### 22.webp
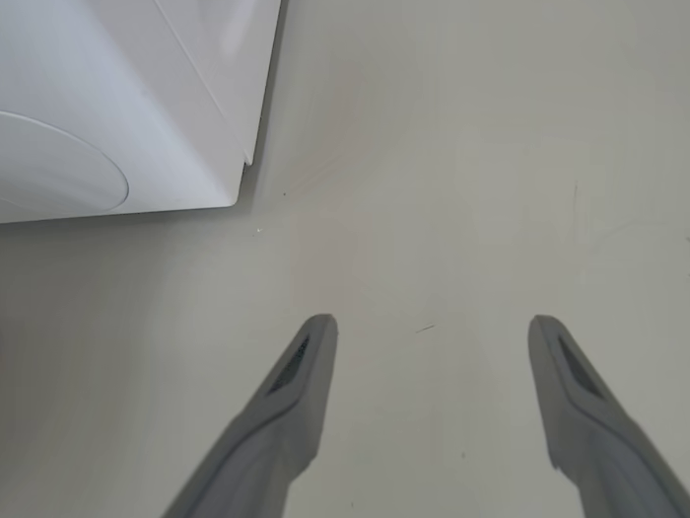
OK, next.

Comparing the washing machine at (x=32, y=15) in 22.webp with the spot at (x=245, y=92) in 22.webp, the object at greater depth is the spot at (x=245, y=92) in 22.webp.
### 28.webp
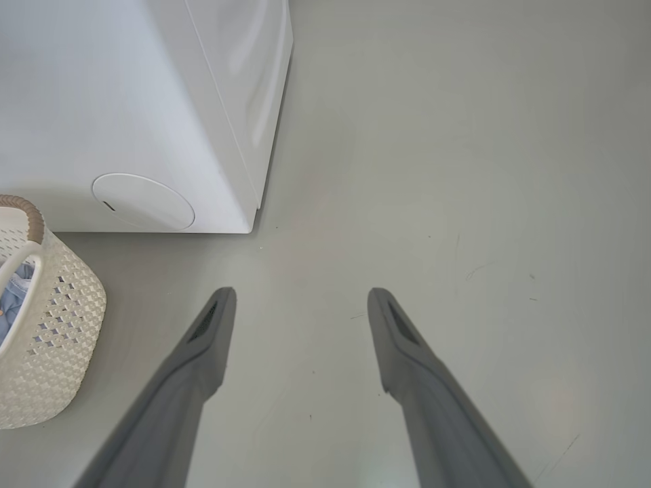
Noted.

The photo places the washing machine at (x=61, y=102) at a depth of 22.4cm.
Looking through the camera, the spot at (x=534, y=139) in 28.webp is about 45.2cm away.
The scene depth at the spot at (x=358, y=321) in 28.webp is 35.0cm.
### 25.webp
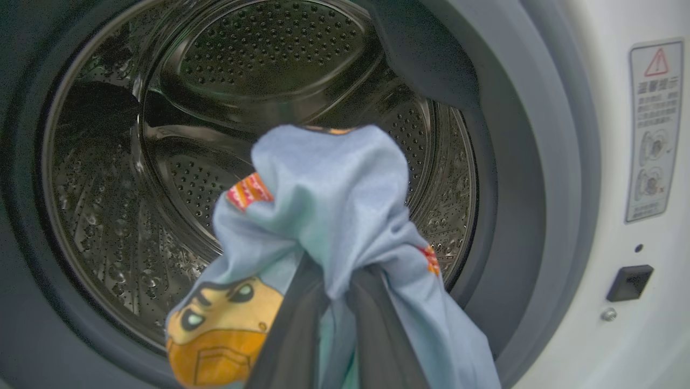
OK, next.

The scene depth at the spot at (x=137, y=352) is 20.2cm.
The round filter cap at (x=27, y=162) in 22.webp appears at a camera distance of 31.3cm.
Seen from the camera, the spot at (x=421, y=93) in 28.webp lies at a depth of 51.2cm.
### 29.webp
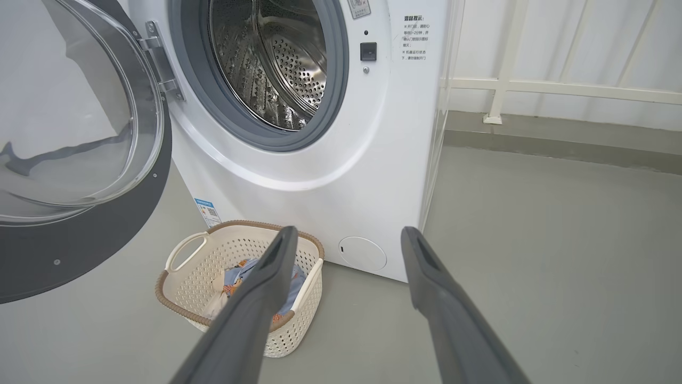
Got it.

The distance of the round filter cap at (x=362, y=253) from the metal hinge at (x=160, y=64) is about 51.9cm.
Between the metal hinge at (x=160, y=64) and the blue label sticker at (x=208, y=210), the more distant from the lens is the blue label sticker.
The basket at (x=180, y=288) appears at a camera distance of 50.3cm.
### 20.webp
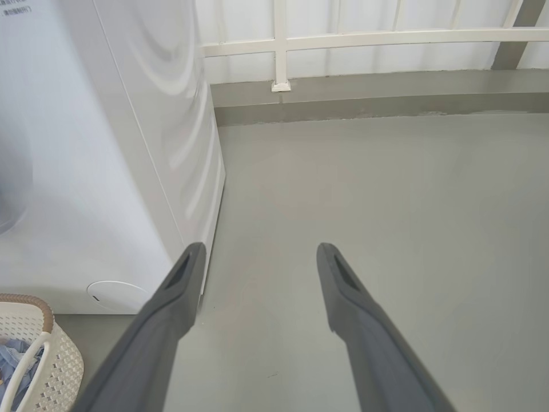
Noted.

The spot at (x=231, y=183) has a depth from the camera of 73.4cm.
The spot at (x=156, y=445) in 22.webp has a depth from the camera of 31.0cm.
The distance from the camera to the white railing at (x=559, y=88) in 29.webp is 89.5cm.
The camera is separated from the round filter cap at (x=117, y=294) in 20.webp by 41.4cm.
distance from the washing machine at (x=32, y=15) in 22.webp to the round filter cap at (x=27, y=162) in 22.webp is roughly 12.6cm
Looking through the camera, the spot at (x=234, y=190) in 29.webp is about 59.5cm away.
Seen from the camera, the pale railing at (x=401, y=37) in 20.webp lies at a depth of 90.5cm.
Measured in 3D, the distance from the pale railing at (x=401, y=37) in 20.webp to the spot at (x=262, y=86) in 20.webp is 46.8cm.
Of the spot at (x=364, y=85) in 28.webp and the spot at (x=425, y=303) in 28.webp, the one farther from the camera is the spot at (x=364, y=85) in 28.webp.
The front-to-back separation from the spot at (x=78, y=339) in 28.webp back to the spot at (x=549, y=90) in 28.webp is 18.3cm.
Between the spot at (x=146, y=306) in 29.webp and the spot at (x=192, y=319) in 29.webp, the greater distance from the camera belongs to the spot at (x=146, y=306) in 29.webp.
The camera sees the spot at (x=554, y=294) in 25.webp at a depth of 11.7cm.
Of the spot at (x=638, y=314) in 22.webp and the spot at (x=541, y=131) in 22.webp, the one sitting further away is the spot at (x=541, y=131) in 22.webp.
